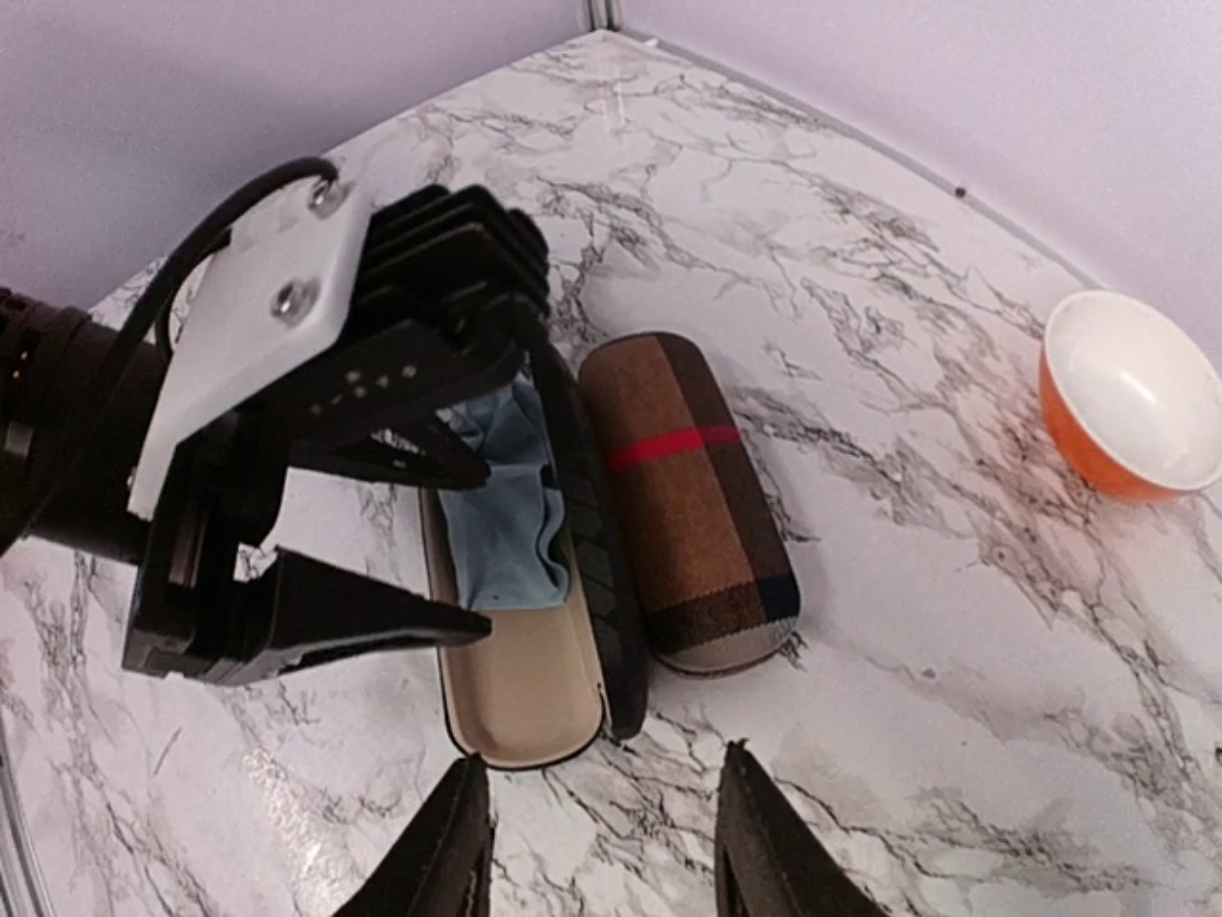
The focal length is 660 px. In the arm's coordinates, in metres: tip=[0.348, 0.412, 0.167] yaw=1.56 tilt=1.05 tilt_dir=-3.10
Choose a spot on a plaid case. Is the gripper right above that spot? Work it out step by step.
Plaid case: pixel (707, 549)
Spot straight below the gripper: (644, 821)
Offset right in the image ≈ 0.028 m
Offset up in the image ≈ 0.094 m
Image right, in the arm's axes = (cos(yaw), sin(yaw)) = (cos(1.56), sin(1.56)) = (0.011, 1.000)
Image up, in the arm's axes = (-sin(yaw), cos(yaw)) = (-1.000, 0.011)
Move = offset right × image right + offset up × image up = 0.028 × (0.011, 1.000) + 0.094 × (-1.000, 0.011) = (-0.094, 0.029) m
New position = tip + move = (0.348, 0.412) + (-0.094, 0.029) = (0.254, 0.441) m
Distance to move = √((-0.094)² + 0.029²) = 0.098 m
Lined up (within 0.02 m)? 0.098 ≥ 0.02, so no
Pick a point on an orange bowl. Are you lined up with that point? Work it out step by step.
Orange bowl: pixel (1131, 392)
Spot straight below the gripper: (644, 821)
Offset right in the image ≈ 0.271 m
Offset up in the image ≈ 0.163 m
Image right, in the arm's axes = (cos(yaw), sin(yaw)) = (cos(1.56), sin(1.56)) = (0.011, 1.000)
Image up, in the arm's axes = (-sin(yaw), cos(yaw)) = (-1.000, 0.011)
Move = offset right × image right + offset up × image up = 0.271 × (0.011, 1.000) + 0.163 × (-1.000, 0.011) = (-0.160, 0.273) m
New position = tip + move = (0.348, 0.412) + (-0.160, 0.273) = (0.188, 0.685) m
Distance to move = √((-0.160)² + 0.273²) = 0.316 m
Lined up (within 0.02 m)? 0.316 ≥ 0.02, so no
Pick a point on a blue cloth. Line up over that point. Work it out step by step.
Blue cloth: pixel (503, 524)
Spot straight below the gripper: (644, 821)
Offset right in the image ≈ -0.053 m
Offset up in the image ≈ 0.119 m
Image right, in the arm's axes = (cos(yaw), sin(yaw)) = (cos(1.56), sin(1.56)) = (0.011, 1.000)
Image up, in the arm's axes = (-sin(yaw), cos(yaw)) = (-1.000, 0.011)
Move = offset right × image right + offset up × image up = -0.053 × (0.011, 1.000) + 0.119 × (-1.000, 0.011) = (-0.120, -0.052) m
New position = tip + move = (0.348, 0.412) + (-0.120, -0.052) = (0.228, 0.360) m
Distance to move = √((-0.120)² + (-0.052)²) = 0.131 m
Lined up before the move (within 0.02 m)? 0.131 ≥ 0.02, so no
